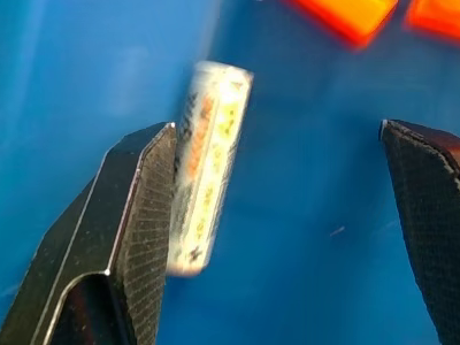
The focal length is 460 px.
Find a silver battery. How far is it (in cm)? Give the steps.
Position in the image: (209, 162)
Edges: (177, 275), (226, 64)
Apparent size = sqrt((226 - 177)^2 + (275 - 64)^2) = 217 px
Real size: about 5.2 cm
Distance = focal length * real size / apparent size = 460 * 5.2 / 217 = 11.0 cm
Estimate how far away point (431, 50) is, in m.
0.10
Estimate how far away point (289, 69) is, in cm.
11.4
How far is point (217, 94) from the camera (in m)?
0.11
